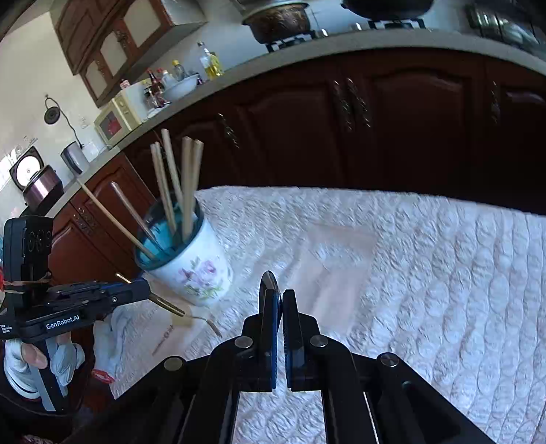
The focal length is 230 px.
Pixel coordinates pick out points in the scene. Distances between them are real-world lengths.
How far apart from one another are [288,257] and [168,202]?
196 mm

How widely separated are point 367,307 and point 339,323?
1.47 inches

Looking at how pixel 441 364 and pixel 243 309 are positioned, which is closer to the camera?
pixel 441 364

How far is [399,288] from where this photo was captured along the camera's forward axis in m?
0.222

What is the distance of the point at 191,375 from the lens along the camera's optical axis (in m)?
0.063

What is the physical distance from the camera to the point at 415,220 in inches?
9.25

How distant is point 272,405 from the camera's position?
176mm

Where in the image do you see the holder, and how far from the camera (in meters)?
(199, 273), 0.272 meters

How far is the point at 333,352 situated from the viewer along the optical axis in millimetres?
69

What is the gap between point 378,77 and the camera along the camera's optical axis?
0.432 metres

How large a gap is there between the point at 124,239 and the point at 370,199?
4.177 feet

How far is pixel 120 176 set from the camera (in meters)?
1.037

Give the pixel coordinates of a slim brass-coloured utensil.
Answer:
(169,306)

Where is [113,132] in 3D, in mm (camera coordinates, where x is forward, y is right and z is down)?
(1181, -1086, -644)

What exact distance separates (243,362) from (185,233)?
20.8cm

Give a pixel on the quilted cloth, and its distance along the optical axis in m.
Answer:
(418,273), 0.218 m

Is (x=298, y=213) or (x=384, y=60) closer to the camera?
(x=298, y=213)

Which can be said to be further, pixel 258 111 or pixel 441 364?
pixel 258 111

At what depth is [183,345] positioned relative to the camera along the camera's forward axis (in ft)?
0.877

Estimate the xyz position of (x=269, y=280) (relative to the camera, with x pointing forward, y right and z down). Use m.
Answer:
(0.126, -0.002, 0.033)
